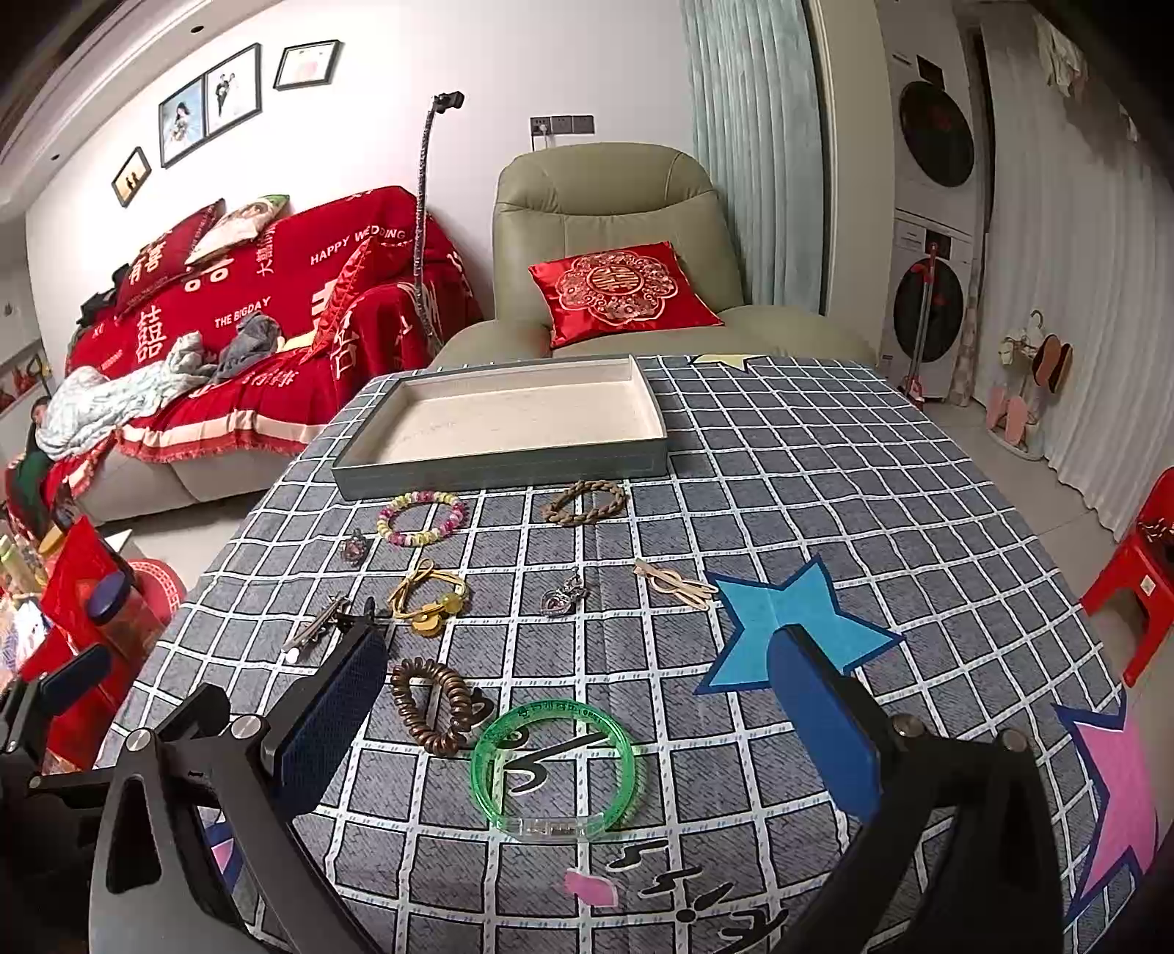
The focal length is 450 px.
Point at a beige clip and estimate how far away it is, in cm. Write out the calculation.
Location: (674, 581)
Endpoints: (633, 569), (713, 601)
Size in pixels = sqrt((713 - 633)^2 + (601 - 569)^2) = 86 px
Physical size ≈ 5.5 cm
Distance = focal length * physical size / size in pixels = 450 * 5.5 / 86 = 28.8 cm
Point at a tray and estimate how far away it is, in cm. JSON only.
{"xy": [499, 458], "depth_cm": 35.4}
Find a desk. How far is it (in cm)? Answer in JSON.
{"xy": [844, 469], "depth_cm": 36.1}
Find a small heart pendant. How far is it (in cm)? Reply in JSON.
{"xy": [562, 596], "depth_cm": 27.2}
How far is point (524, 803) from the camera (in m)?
0.173
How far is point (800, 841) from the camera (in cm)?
14.0
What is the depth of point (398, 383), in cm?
51.7
